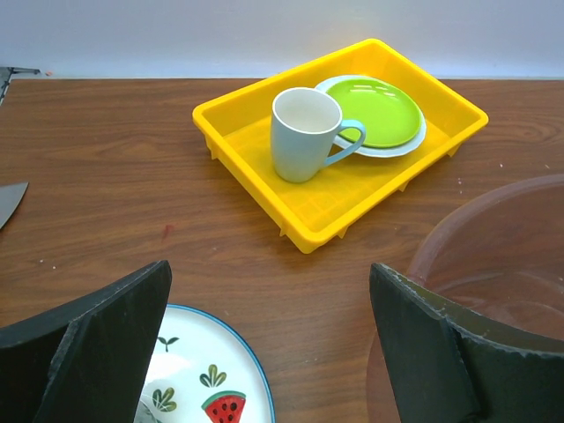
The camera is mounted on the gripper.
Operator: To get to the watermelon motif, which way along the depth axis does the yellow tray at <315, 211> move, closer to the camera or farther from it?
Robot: closer
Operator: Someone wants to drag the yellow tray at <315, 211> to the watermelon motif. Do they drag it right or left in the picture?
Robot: left
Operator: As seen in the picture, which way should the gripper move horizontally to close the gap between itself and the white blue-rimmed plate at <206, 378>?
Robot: left
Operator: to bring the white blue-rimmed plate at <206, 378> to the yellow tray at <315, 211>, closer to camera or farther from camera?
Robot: farther
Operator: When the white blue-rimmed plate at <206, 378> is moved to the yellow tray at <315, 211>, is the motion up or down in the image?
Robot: up
